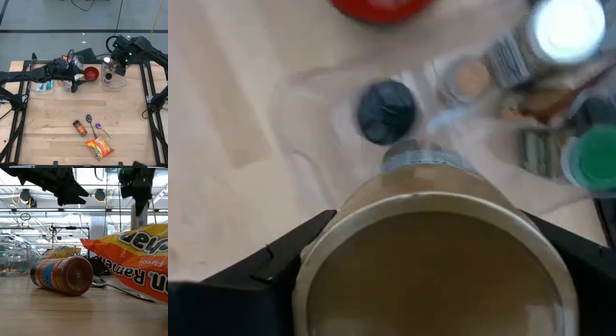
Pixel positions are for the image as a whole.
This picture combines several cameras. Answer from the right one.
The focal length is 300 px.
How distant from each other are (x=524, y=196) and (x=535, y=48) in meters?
0.17

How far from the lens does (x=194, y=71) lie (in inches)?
12.46

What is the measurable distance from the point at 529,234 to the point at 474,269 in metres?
0.01

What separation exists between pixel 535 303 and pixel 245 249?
1.133 feet

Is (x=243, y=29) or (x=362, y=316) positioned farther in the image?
(x=243, y=29)

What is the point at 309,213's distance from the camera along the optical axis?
1.090 feet

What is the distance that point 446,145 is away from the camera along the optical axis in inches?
12.50

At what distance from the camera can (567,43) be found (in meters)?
0.20

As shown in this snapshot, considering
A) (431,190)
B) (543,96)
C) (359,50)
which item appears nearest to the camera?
(431,190)

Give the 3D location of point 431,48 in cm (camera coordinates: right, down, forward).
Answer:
(4.0, -12.1, 30.8)

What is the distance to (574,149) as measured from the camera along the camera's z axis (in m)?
0.20

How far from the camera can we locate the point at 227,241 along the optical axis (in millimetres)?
339

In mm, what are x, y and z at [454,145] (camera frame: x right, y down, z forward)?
(66, -23, 318)

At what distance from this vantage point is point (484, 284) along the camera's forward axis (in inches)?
2.47

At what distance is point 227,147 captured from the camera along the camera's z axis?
1.068ft

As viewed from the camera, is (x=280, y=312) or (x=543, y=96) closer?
(x=280, y=312)

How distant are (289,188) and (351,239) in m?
0.29
